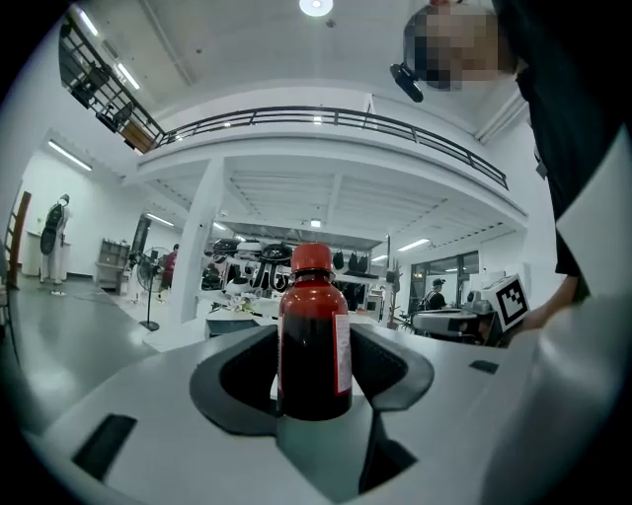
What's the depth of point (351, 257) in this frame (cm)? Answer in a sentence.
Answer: Point (351, 257) has a depth from the camera of 190.8cm.
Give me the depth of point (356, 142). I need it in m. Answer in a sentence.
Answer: Point (356, 142) has a depth from the camera of 1.417m.
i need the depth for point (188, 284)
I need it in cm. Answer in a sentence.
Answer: The depth of point (188, 284) is 124.1cm.
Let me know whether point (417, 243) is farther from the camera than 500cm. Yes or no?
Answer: No.
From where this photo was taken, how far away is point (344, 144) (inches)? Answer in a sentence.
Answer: From where the picture was taken, point (344, 144) is about 57.0in away.
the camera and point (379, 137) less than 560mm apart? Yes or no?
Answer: No.
